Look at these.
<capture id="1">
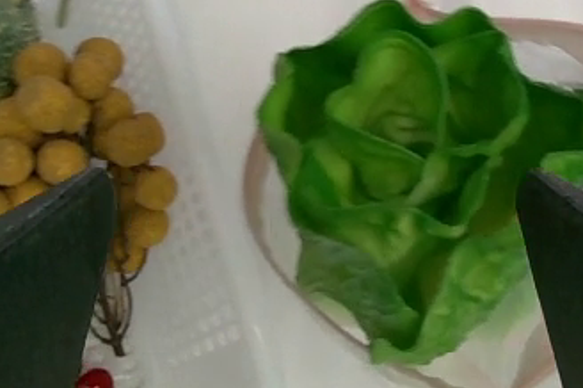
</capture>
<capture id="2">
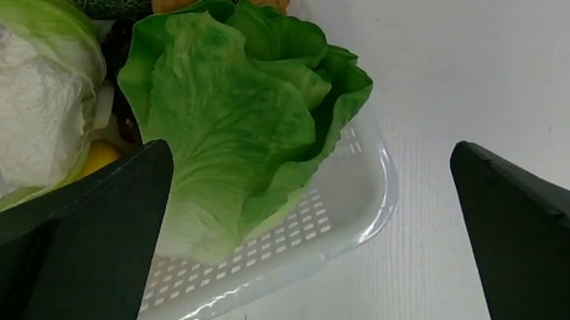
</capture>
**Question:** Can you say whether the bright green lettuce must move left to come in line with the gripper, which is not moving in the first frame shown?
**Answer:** yes

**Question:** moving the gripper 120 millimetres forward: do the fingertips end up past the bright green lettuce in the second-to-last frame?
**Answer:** yes

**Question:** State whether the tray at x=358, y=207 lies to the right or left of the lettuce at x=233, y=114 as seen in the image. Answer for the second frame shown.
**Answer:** right

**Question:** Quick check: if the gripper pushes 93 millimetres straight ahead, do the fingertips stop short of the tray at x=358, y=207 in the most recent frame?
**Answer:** no

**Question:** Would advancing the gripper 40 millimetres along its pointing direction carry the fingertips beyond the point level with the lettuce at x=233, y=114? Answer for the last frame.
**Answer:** no

